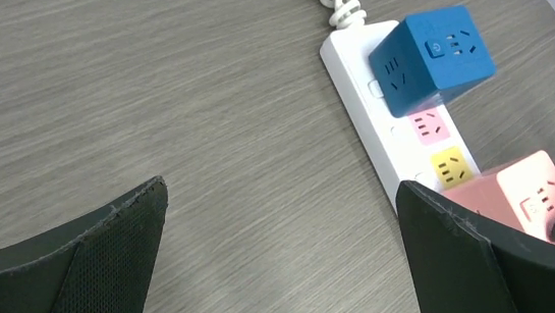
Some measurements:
### If the end effector travels 5.8 cm straight along where it's pointed, does it stop short of the blue cube at (432, 58)? Answer in JSON.
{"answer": true}

### How far does the plug at (522, 194) sit from the gripper fingertips in centimetres? Answer in JSON.
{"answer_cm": 18.8}

### Right or left: which way to slide the gripper toward the blue cube at (432, 58)? Answer in JSON.
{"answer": "right"}

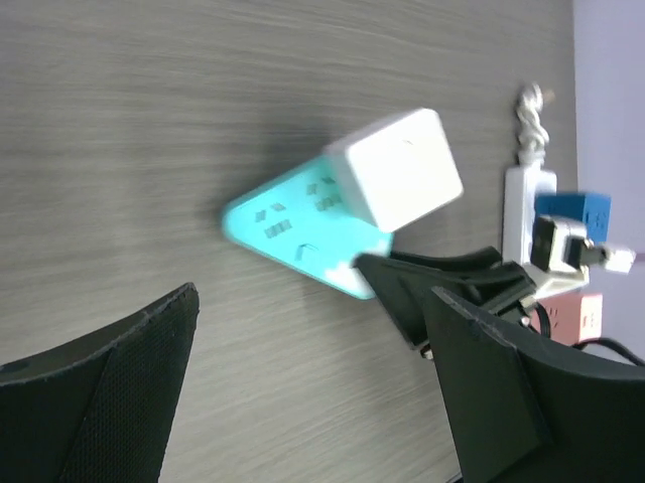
### If the end effector travels 70 cm straight along where it's pointed, does it stop short of the socket at (527, 181)? Answer in JSON.
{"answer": false}

### How far does the white cube adapter at (395, 170) sit from the gripper fingertips in centimetres? Answer in JSON.
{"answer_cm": 11.6}

### Right or left: which way to slide the gripper toward the socket at (527, 181)? Answer in JSON.
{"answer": "right"}

